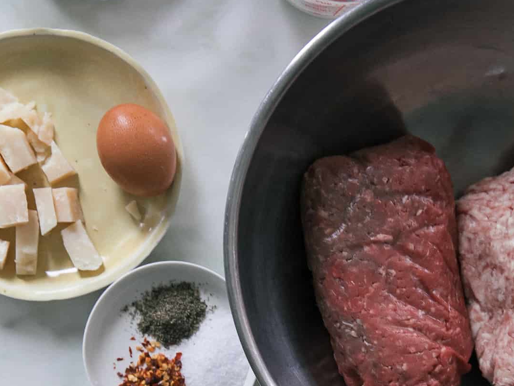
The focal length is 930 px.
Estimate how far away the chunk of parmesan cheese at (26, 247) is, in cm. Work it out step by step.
Edges: (29, 209), (27, 276)
Real span ≈ 4.0 cm
Apparent span = sqrt((29 - 27)^2 + (276 - 209)^2) = 67 px
Distance from the camera = focal length * real span / apparent span = 930 * 4.0 / 67 = 55.5 cm
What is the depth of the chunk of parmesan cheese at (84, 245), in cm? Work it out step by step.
Edges: (69, 225), (94, 272)
Real span ≈ 3.2 cm
Apparent span = sqrt((94 - 69)^2 + (272 - 225)^2) = 53 px
Distance from the camera = focal length * real span / apparent span = 930 * 3.2 / 53 = 56.2 cm
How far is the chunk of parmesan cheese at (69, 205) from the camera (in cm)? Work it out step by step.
Edges: (63, 187), (70, 224)
Real span ≈ 2.2 cm
Apparent span = sqrt((70 - 63)^2 + (224 - 187)^2) = 38 px
Distance from the camera = focal length * real span / apparent span = 930 * 2.2 / 38 = 53.8 cm
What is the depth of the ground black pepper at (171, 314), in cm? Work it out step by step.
Edges: (141, 335), (199, 290)
Real span ≈ 4.5 cm
Apparent span = sqrt((199 - 141)^2 + (335 - 290)^2) = 73 px
Distance from the camera = focal length * real span / apparent span = 930 * 4.5 / 73 = 57.3 cm
